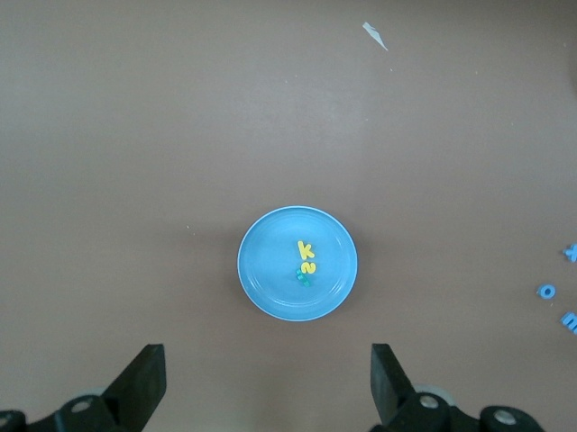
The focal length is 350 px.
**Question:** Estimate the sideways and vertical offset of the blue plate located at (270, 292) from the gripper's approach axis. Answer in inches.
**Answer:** 1 to the left and 4 down

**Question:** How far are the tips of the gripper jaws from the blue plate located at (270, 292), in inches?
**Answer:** 17

